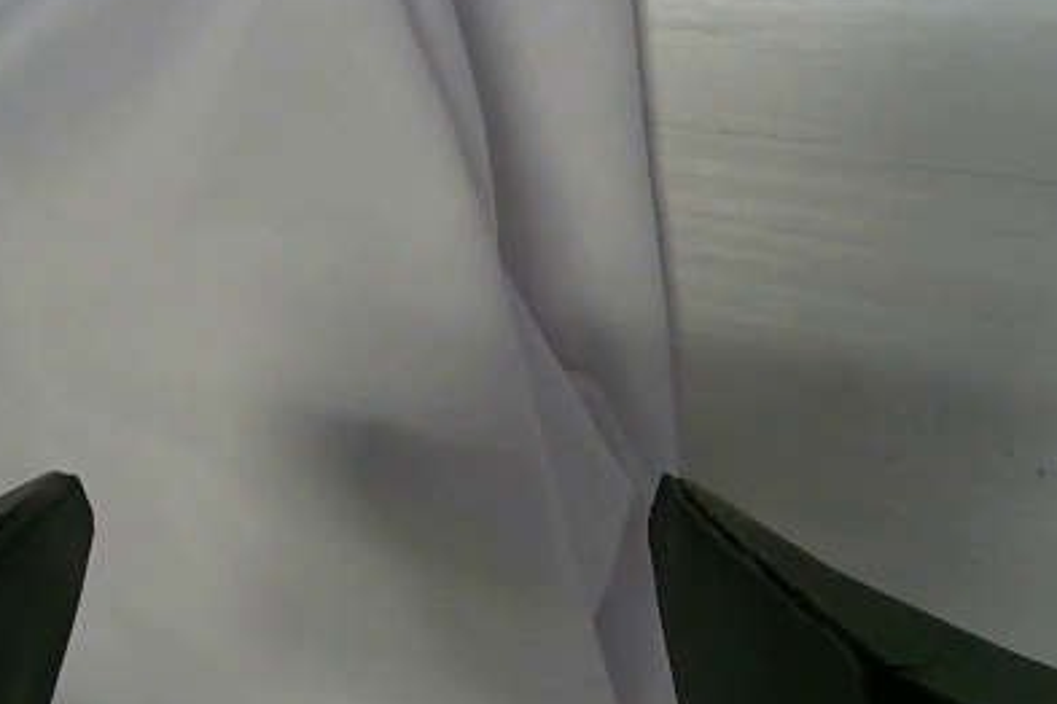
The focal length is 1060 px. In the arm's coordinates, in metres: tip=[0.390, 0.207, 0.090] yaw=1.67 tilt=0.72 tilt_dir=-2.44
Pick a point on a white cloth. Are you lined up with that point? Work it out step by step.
White cloth: pixel (240, 189)
Going straight down, the gripper lands at: (521, 385)
Error right in the picture ≈ -0.064 m
Error up in the picture ≈ 0.034 m
Picture right, in the arm's axes = (cos(yaw), sin(yaw)) = (cos(1.67), sin(1.67)) = (-0.099, 0.995)
Picture up, in the arm's axes = (-sin(yaw), cos(yaw)) = (-0.995, -0.099)
Move = error right × picture right + error up × picture up = -0.064 × (-0.099, 0.995) + 0.034 × (-0.995, -0.099) = (-0.027, -0.067) m
Target = tip + move = (0.390, 0.207) + (-0.027, -0.067) = (0.363, 0.140) m
Distance to move = √((-0.027)² + (-0.067)²) = 0.072 m
Lined up (within 0.02 m)? 0.072 ≥ 0.02, so no
